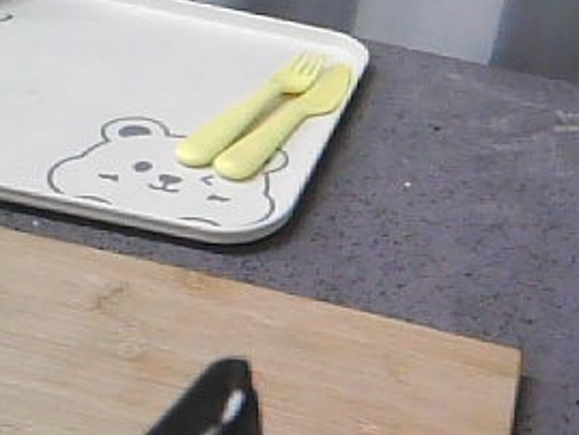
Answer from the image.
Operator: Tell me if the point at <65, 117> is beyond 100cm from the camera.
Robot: no
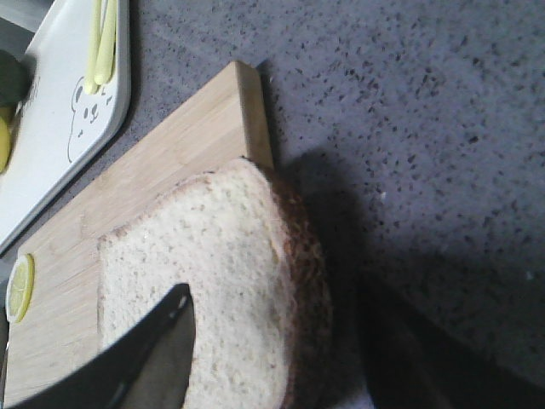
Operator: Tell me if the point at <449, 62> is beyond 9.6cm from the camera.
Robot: yes
